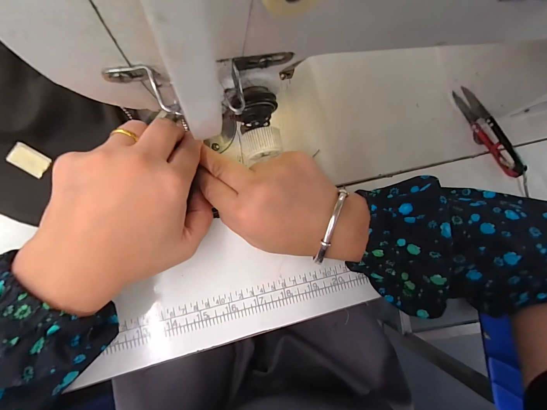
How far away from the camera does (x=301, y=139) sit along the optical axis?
27.6 centimetres

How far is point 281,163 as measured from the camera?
209 millimetres

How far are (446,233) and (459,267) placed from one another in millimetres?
41

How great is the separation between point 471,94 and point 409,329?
2.616 ft

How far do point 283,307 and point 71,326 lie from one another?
0.160 m

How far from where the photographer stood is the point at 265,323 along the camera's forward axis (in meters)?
0.255

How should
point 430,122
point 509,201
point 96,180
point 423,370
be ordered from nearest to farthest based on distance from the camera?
point 96,180, point 509,201, point 430,122, point 423,370

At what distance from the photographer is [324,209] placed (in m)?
0.212

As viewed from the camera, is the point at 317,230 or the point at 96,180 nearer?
the point at 96,180

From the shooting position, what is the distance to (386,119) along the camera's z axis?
29.4cm

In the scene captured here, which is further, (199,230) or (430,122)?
(430,122)

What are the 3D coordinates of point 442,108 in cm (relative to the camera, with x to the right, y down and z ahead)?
(17.6, -10.1, 29.3)

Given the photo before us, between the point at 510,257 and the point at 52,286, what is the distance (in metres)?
0.306

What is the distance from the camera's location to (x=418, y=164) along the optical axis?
293 millimetres

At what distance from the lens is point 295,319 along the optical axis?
0.853ft

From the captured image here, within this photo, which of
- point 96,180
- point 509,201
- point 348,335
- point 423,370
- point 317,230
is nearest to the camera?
point 96,180

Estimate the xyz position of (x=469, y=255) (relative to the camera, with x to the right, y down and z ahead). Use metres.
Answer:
(0.153, 0.039, 0.220)

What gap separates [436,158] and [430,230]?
0.129 metres

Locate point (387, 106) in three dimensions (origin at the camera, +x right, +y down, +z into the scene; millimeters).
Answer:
(118, -102, 292)

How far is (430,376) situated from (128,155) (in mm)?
1252

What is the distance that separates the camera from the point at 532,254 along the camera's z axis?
0.210 meters

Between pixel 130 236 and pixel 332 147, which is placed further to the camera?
pixel 332 147

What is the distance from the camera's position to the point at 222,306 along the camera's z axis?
0.253 m
